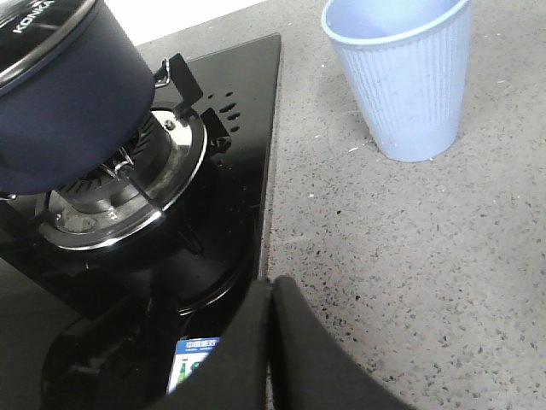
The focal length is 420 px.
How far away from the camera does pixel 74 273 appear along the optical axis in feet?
1.077

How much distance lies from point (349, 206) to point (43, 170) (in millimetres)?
211

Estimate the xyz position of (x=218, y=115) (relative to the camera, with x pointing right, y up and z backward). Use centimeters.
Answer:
(-5.5, 7.7, -40.2)

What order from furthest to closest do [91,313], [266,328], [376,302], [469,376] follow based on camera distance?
[91,313] → [376,302] → [469,376] → [266,328]

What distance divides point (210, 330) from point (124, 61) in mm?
194

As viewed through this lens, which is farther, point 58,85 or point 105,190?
point 105,190

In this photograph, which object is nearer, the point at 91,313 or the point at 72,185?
the point at 91,313

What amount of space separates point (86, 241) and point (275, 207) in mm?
158

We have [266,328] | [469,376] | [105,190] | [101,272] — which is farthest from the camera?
[105,190]

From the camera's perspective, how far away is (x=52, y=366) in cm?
27.4

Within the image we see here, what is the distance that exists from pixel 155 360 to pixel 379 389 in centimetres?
21.7

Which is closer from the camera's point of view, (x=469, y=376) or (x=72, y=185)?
(x=469, y=376)

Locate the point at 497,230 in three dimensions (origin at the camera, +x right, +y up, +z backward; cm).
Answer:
(12.5, -1.9, -23.7)

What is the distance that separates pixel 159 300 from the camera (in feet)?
0.924

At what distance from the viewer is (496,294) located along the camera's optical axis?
21.6cm

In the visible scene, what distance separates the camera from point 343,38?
0.221 m

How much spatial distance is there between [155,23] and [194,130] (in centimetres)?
26.6

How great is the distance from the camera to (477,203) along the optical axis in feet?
0.827

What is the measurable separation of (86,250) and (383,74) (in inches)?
10.39

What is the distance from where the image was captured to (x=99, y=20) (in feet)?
0.915

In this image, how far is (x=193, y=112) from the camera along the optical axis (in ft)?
1.342

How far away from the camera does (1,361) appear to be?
294 millimetres

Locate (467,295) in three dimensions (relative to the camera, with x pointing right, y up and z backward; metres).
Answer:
(0.100, -0.052, -0.220)
